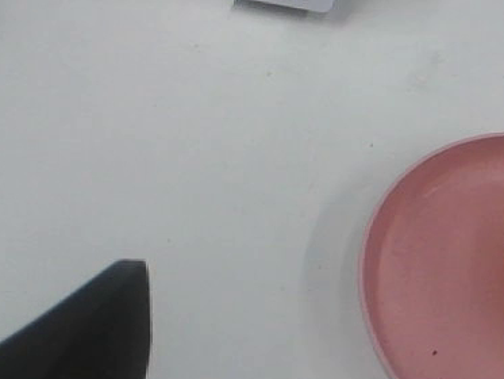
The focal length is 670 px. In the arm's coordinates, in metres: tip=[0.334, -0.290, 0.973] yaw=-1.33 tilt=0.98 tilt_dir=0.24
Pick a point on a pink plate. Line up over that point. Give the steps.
Pink plate: at (460, 339)
Spot straight below the gripper: below the picture
Gap right in the picture ≈ 0.065 m
Gap up in the picture ≈ 0.077 m
Picture right, in the arm's axes = (cos(yaw), sin(yaw)) = (cos(-1.33), sin(-1.33)) = (0.238, -0.971)
Picture up, in the arm's axes = (-sin(yaw), cos(yaw)) = (0.971, 0.238)
Move = gap right · picture right + gap up · picture up = 0.065 · (0.238, -0.971) + 0.077 · (0.971, 0.238) = (0.090, -0.045) m
New position = tip + move = (0.334, -0.290) + (0.090, -0.045) = (0.424, -0.335) m
Length of the move = √(0.090² + (-0.045)²) = 0.101 m
Already lined up (within 0.02 m)? 0.101 ≥ 0.02, so no
